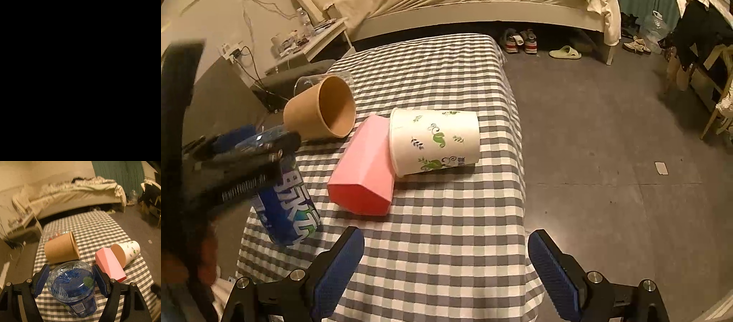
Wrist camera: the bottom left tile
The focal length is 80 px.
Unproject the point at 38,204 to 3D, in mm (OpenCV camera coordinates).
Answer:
(-727, -684, 1104)

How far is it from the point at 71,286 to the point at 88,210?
161.2 centimetres

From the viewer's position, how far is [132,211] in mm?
1437

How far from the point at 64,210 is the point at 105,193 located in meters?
0.82

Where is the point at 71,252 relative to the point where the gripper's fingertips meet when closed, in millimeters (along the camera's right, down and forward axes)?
(-6, -15, 62)

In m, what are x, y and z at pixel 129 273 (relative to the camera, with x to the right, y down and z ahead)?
(0.149, 0.089, 0.176)

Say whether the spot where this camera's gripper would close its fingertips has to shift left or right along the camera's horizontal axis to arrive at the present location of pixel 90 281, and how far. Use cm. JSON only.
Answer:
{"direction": "right", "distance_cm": 2.9}

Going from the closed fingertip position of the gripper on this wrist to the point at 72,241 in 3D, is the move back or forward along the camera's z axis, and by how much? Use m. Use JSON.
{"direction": "forward", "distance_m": 0.058}

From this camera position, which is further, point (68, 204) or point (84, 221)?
point (68, 204)

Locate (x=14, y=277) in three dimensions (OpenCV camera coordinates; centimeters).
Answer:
(-55.0, 30.5, 40.1)

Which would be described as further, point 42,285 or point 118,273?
point 118,273

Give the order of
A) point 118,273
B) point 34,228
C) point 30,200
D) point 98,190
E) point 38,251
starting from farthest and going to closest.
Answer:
1. point 30,200
2. point 98,190
3. point 34,228
4. point 38,251
5. point 118,273

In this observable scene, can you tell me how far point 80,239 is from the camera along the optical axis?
301 millimetres

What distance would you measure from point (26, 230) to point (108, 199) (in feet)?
4.60

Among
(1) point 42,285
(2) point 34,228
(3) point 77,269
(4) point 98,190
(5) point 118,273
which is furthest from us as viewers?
(4) point 98,190

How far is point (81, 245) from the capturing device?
278 mm

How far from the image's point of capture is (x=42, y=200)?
108.0 cm

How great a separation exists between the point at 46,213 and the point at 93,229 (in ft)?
3.97

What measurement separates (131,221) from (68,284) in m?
1.54

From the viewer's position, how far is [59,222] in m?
0.42

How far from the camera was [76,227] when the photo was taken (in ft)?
1.19

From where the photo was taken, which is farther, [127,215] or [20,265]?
[127,215]

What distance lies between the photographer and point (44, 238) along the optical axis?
34.3 cm

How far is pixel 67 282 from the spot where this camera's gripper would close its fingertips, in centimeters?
4.9

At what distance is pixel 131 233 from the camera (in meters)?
0.97

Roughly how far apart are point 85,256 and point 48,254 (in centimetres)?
11.9

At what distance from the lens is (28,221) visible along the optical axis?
0.90 metres
